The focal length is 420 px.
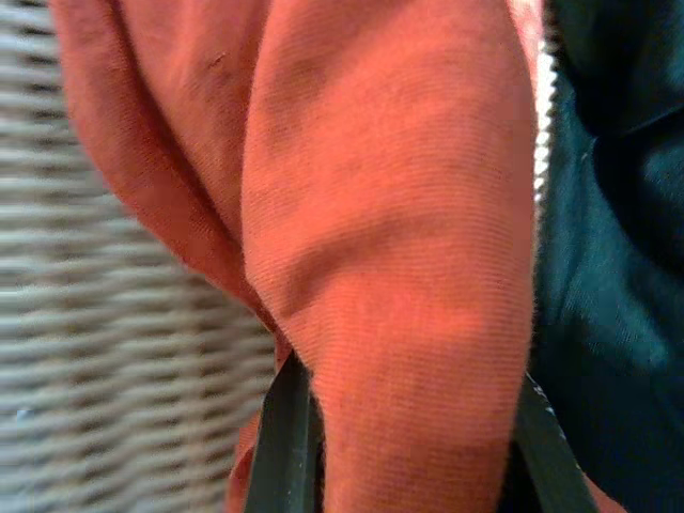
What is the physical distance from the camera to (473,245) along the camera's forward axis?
0.211 feet

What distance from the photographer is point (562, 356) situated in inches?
5.17

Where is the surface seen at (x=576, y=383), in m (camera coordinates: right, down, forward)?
(0.074, 0.038, 0.129)

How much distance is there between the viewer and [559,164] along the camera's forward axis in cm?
13.4

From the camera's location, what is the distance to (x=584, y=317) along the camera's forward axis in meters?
0.129

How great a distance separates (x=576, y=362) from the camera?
12.9 cm

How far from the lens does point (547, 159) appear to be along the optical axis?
0.443 ft

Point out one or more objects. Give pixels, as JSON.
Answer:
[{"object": "black garment", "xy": [608, 266]}, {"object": "coral red garment", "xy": [394, 215]}]

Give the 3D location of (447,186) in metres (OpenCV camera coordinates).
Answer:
(0.017, -0.012, 0.065)

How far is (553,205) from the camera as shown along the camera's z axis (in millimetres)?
134

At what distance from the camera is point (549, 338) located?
13.3cm
